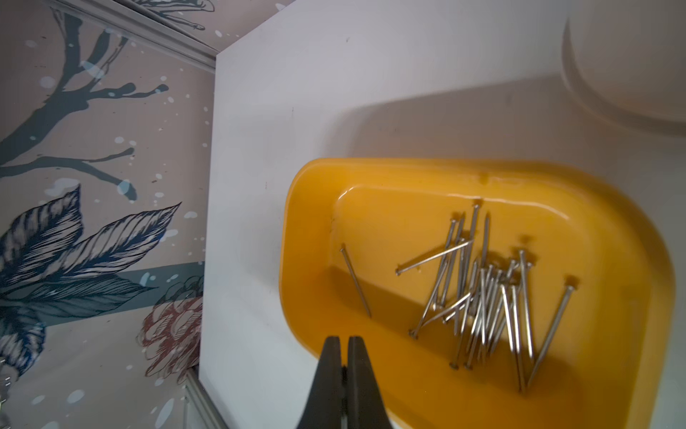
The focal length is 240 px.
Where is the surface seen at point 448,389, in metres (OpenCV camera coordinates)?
(0.079, 0.124, 0.181)

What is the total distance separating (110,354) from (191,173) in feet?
1.292

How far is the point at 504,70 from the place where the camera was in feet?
0.577

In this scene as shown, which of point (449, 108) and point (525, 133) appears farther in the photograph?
point (449, 108)

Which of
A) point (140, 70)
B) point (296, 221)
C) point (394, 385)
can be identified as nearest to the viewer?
point (394, 385)

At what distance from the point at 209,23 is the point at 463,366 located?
0.608m

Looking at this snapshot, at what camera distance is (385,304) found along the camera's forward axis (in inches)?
9.35

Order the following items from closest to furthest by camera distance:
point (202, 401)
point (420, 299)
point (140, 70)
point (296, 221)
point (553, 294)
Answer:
point (553, 294) < point (420, 299) < point (296, 221) < point (140, 70) < point (202, 401)

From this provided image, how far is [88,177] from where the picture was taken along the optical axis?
0.442 metres

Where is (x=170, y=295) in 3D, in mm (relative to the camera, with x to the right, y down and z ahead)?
(-410, 185, 570)

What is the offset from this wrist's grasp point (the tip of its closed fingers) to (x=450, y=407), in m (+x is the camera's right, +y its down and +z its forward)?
(0.074, 0.076, 0.072)

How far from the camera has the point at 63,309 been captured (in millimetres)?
449

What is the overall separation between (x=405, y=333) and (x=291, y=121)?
0.287 metres

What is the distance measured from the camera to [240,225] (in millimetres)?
439

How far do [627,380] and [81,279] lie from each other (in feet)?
2.374

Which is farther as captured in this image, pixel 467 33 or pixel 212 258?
pixel 212 258

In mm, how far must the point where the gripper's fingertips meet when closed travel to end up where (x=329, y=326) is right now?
159

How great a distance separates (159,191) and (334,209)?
0.464m

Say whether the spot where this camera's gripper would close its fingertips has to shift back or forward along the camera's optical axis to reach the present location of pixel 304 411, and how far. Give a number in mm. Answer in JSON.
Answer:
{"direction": "back", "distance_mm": 34}

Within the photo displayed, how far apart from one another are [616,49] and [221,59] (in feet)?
1.908

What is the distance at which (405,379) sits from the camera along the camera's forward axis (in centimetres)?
18.8

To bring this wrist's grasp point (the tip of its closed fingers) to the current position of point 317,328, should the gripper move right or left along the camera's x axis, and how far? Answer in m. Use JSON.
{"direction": "left", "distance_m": 0.026}

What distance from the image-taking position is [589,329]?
0.475 feet

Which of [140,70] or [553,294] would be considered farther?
[140,70]

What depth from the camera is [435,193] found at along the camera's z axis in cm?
20.4

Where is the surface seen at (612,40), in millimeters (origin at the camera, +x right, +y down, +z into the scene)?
(157, -93, 140)

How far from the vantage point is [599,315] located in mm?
141
